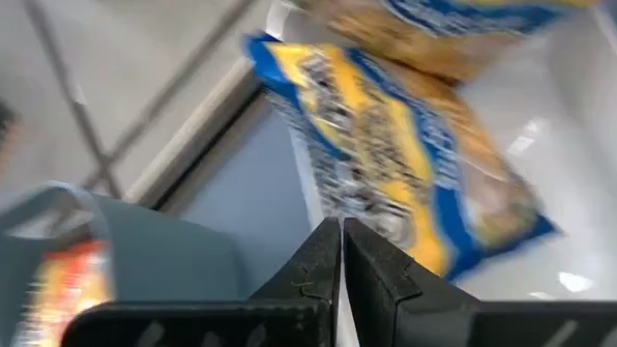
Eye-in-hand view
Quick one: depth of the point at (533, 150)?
0.18 meters.
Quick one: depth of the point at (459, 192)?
0.15 meters.
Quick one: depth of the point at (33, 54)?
2.08 meters.
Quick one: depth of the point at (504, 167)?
0.16 meters.
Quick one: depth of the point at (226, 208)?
0.27 meters.
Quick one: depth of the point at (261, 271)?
0.24 meters.
